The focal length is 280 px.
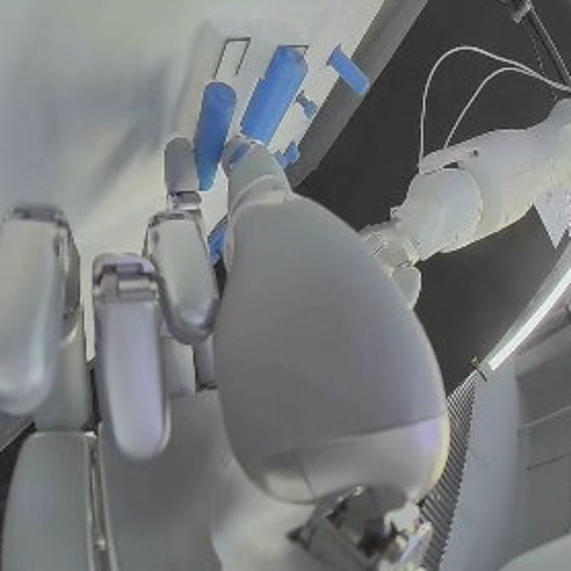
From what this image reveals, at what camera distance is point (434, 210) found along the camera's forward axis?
0.33 meters

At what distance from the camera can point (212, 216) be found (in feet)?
1.00

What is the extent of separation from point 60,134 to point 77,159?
1.6cm

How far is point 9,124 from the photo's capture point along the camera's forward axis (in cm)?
5.1

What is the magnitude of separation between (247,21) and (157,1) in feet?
0.19

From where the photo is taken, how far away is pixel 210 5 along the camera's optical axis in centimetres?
8.6

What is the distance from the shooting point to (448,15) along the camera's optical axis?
47.1cm

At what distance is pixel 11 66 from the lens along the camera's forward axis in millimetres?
40

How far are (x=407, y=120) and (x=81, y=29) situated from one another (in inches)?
30.39

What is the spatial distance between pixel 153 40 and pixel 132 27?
0.01 metres

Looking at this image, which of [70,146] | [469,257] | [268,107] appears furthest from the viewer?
[469,257]

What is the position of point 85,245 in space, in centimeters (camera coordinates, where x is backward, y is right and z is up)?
(-13.4, -11.7, 1.5)

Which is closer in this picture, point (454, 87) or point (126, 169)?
point (126, 169)

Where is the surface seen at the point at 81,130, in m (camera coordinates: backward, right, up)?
(-0.079, -0.078, 0.046)

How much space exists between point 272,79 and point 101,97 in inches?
3.55

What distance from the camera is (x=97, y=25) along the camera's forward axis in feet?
0.18

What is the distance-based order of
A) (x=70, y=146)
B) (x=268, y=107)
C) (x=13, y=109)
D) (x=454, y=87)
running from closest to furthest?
(x=13, y=109) → (x=70, y=146) → (x=268, y=107) → (x=454, y=87)

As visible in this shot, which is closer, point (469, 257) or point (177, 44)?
point (177, 44)

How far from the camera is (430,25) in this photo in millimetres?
502

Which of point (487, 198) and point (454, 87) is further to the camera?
point (454, 87)

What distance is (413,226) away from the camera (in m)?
0.34

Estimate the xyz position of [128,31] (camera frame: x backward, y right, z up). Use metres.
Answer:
(-0.066, -0.052, 0.068)

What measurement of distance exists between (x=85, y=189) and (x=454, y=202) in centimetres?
37.8
